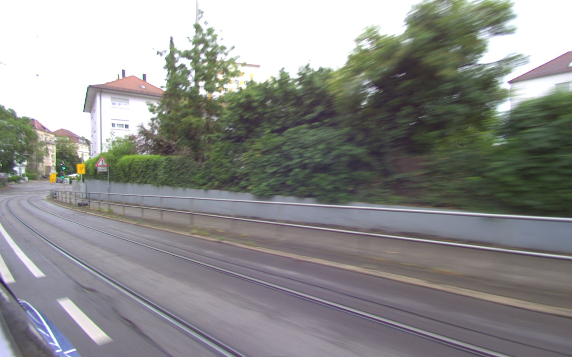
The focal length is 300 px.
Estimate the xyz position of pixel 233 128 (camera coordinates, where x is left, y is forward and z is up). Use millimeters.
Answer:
(2325, 14216, 2304)

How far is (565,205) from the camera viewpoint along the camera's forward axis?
5.34 metres

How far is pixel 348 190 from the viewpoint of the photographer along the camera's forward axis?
8444 mm

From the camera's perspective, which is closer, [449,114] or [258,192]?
[449,114]

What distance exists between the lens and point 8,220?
12.5 meters

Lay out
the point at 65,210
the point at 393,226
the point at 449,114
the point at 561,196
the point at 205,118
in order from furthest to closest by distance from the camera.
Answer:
1. the point at 65,210
2. the point at 205,118
3. the point at 393,226
4. the point at 449,114
5. the point at 561,196

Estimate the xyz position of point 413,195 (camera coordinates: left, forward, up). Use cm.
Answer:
(-320, 722, -42)

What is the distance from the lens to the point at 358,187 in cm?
943

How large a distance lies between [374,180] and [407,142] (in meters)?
1.24

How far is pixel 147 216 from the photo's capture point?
12.3m

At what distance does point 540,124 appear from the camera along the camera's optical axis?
5.77 m

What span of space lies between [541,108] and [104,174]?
2595 centimetres

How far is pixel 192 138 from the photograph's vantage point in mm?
14070

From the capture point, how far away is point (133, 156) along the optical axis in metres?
18.5

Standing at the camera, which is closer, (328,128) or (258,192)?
(328,128)

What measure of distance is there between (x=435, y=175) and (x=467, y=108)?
1588 mm

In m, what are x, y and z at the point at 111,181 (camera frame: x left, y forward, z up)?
(12.37, 21.68, -0.26)

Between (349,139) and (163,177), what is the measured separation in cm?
1033

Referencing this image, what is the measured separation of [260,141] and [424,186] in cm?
562

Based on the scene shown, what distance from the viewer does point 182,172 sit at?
1434 centimetres

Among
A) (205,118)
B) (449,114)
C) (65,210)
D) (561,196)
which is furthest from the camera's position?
(65,210)

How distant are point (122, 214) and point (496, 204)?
13.3 meters

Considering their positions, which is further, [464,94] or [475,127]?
[475,127]
